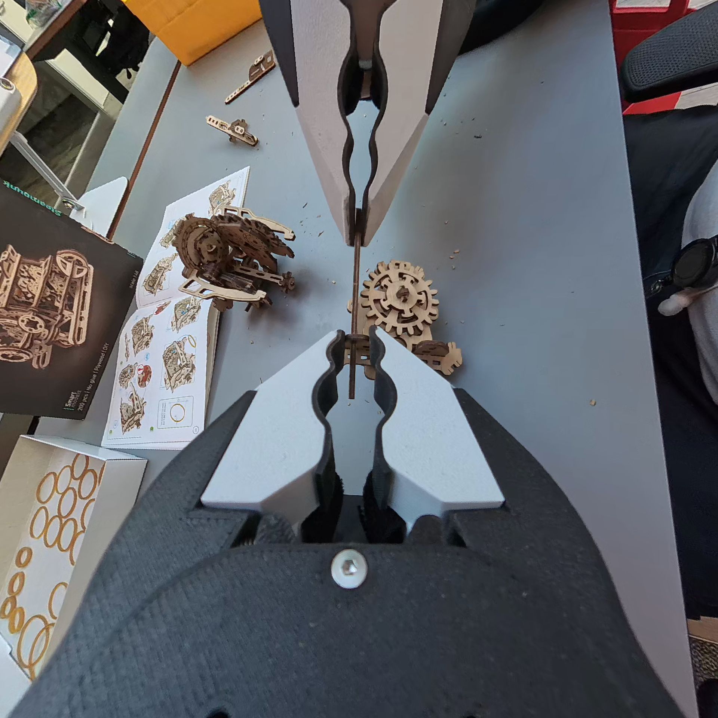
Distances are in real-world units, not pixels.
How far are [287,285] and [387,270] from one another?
10.2cm

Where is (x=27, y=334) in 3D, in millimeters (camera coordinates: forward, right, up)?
(283, -312, 23)

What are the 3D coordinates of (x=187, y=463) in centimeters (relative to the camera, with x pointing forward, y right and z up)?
(7.2, -4.1, -2.5)

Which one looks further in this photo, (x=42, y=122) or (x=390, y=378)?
(x=42, y=122)

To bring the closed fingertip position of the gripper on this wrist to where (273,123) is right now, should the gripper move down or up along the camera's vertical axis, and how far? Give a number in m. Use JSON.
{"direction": "up", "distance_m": 0.254}

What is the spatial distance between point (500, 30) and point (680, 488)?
1.208 ft

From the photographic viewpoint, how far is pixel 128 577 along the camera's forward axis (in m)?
0.053

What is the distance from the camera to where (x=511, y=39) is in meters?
0.233

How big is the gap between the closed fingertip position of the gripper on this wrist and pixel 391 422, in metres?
0.077

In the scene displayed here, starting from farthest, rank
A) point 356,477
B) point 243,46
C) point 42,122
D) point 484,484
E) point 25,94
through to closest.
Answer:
point 42,122 → point 243,46 → point 25,94 → point 356,477 → point 484,484

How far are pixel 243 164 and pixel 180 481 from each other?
15.13 inches

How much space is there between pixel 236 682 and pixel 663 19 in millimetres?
1259

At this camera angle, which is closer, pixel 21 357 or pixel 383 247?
pixel 383 247

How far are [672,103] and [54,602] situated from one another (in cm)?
143.3

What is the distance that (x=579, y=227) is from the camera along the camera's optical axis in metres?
0.172

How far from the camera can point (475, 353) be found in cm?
17.6

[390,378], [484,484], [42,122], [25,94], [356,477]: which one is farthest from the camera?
[42,122]

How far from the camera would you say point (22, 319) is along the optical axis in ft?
0.917

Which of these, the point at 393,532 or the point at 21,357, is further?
the point at 21,357

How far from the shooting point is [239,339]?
0.863 ft

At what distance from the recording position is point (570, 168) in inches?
7.24

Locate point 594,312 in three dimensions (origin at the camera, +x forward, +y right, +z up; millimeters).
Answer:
(156, 122, 24)

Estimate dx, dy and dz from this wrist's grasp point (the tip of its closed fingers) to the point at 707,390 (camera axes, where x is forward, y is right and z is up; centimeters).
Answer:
(6.7, 25.5, -3.8)

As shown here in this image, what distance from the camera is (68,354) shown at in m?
0.312

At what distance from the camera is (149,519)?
0.061 m

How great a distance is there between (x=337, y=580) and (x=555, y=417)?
14.3cm

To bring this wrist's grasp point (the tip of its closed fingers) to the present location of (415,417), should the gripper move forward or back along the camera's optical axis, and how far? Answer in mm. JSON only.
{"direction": "back", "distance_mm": 68}
